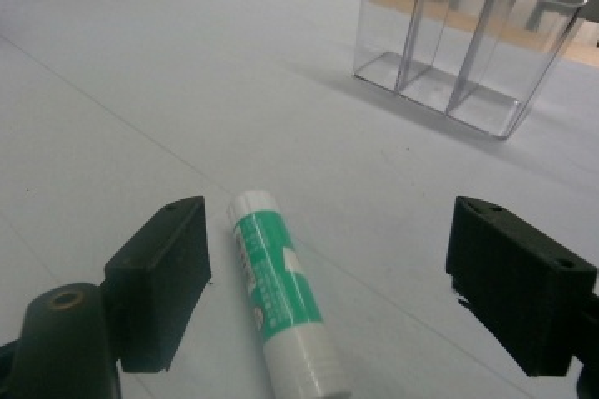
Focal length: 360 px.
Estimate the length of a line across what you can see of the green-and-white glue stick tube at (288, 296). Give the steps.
Physical span ≈ 2.4 cm
Edge pixels: (253, 307), (310, 290)
Apparent span = √((310 - 253)² + (307 - 290)²) = 59 px
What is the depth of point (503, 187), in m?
0.21
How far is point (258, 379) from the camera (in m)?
0.14
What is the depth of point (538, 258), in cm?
7.0
